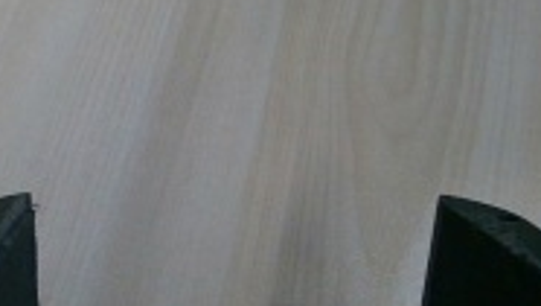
Estimate depth: the point at (187, 65). Give it in inches. Tell me briefly.
=> Its depth is about 7.2 inches.
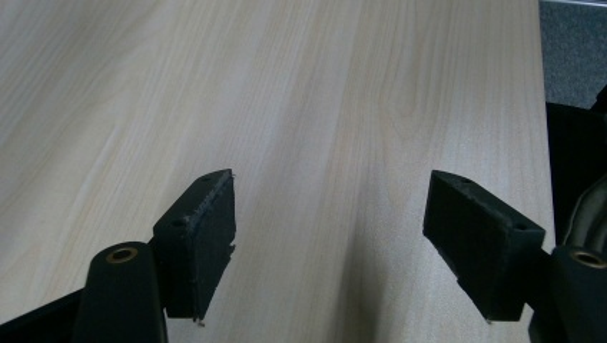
Estimate depth: the point at (392, 39). Give it in inches. Tell me briefly.
=> Its depth is about 7.4 inches.
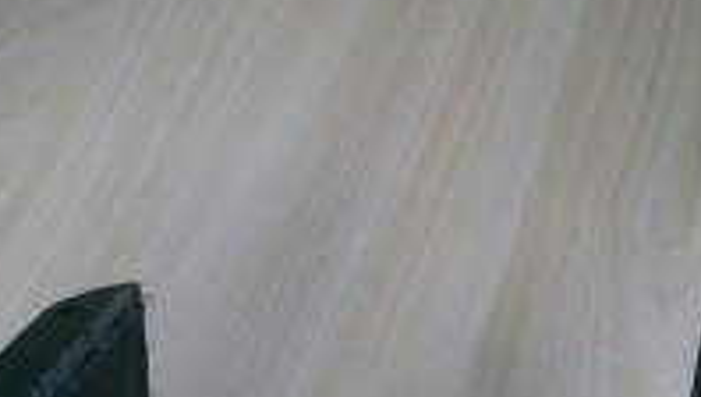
Estimate depth: the point at (543, 338). Give it in inches. Tell me briefly.
=> Its depth is about 6.6 inches.
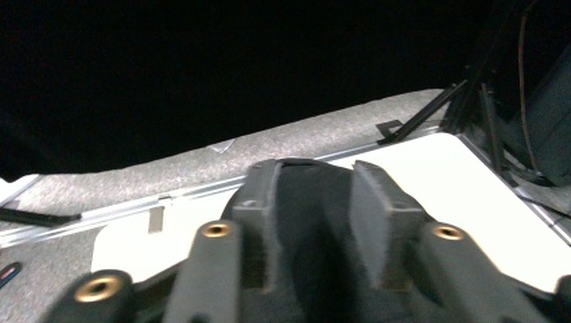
Estimate depth: the point at (195, 74). Give it in inches. Tell me briefly.
=> Its depth is about 38.4 inches.
